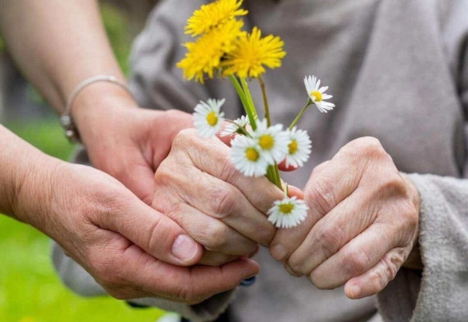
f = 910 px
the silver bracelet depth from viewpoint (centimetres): 59.9
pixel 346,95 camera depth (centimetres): 63.6
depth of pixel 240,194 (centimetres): 44.5
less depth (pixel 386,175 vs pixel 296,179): pixel 386,175
